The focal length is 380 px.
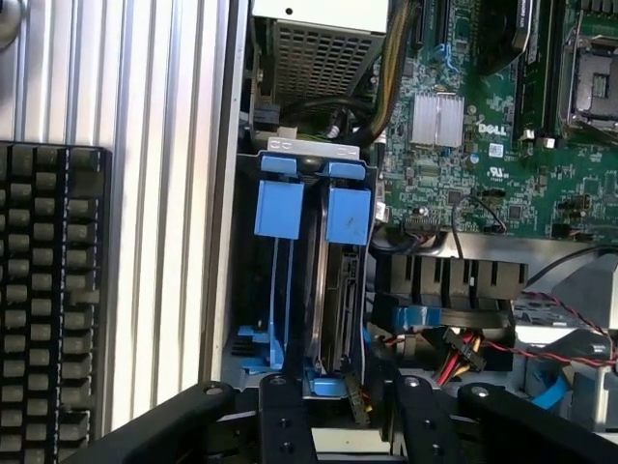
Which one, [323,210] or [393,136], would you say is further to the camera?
[393,136]

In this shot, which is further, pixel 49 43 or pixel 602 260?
pixel 49 43

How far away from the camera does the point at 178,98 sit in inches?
13.06

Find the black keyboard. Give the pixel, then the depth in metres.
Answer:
(48, 291), 0.290 metres

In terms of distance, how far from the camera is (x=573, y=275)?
298 mm

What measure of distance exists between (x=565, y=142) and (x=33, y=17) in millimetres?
478

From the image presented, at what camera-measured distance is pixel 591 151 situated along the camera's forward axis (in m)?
0.347

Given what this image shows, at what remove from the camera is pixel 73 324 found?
11.44 inches

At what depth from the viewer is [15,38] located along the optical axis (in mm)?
316

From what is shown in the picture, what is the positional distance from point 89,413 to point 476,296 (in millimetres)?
314

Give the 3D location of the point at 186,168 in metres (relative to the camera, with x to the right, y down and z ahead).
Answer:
(-0.107, -0.060, 0.334)

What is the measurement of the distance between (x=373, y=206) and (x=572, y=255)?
0.735ft

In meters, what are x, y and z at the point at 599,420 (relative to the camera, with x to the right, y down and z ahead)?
(0.151, 0.096, 0.195)

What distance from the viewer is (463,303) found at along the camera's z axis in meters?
0.256

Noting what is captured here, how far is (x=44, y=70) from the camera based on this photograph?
0.319 metres

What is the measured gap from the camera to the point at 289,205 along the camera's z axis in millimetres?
182

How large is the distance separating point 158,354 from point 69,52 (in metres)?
0.272

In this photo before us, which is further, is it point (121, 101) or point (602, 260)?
point (121, 101)
